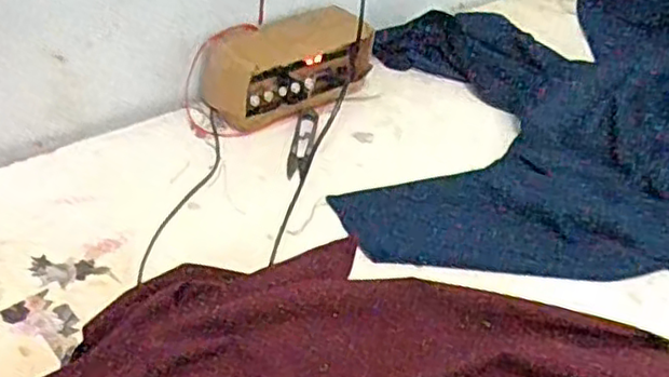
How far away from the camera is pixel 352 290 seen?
0.493m

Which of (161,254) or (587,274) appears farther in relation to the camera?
(587,274)

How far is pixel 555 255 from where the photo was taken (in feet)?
2.233

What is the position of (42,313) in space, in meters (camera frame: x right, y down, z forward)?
(-0.220, 0.095, 0.531)

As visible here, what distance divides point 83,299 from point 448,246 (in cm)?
32.5

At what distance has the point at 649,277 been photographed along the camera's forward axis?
65.9 cm

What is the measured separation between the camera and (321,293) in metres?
0.481

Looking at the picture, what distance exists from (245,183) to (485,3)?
0.540m

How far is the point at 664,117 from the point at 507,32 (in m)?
0.219

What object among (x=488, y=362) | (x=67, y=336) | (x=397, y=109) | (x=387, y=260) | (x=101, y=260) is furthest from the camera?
(x=397, y=109)

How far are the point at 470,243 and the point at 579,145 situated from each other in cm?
18.7

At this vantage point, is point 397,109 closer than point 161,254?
No

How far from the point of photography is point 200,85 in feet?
2.438

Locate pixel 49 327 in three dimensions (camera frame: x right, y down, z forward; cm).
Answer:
(-21.2, 10.4, 52.5)

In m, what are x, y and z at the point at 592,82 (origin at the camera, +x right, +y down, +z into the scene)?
(0.296, -0.122, 0.857)

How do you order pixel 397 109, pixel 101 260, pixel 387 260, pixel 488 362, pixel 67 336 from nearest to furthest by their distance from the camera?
pixel 488 362 < pixel 67 336 < pixel 101 260 < pixel 387 260 < pixel 397 109

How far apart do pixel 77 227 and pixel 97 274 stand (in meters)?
0.055

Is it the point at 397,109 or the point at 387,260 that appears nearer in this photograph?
the point at 387,260

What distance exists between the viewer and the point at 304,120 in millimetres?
764

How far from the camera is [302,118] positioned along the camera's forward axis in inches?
30.15

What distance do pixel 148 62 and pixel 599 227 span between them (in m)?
0.462

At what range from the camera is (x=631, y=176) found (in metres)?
0.732

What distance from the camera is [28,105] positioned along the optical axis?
25.93 inches
